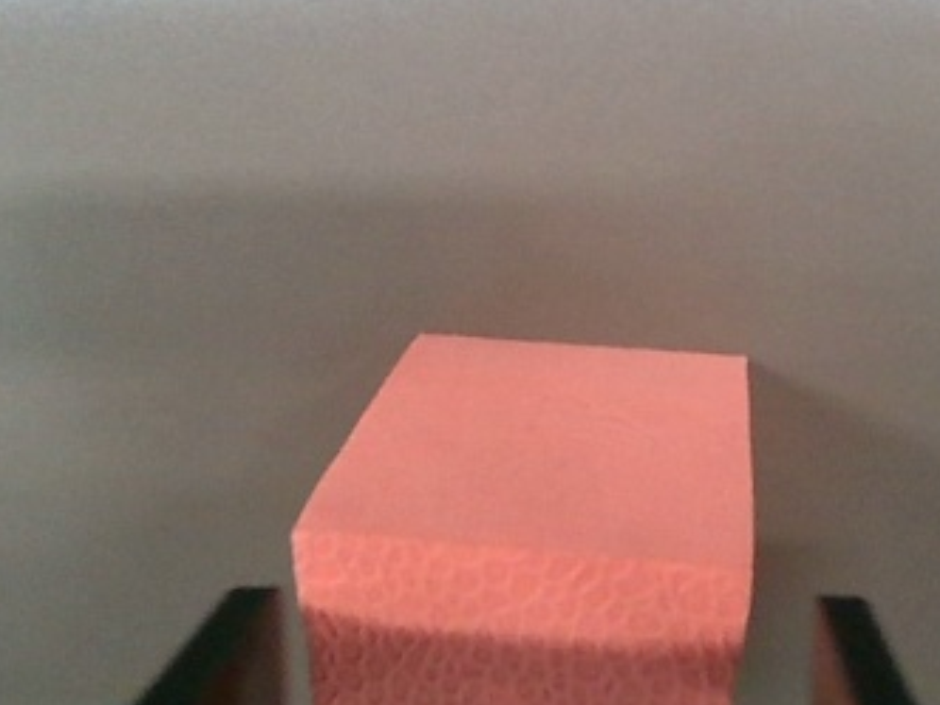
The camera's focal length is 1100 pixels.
What left/right and up/down correction puts the orange block dead ahead of the jaws? Answer: 0.001 metres left and 0.018 metres up.
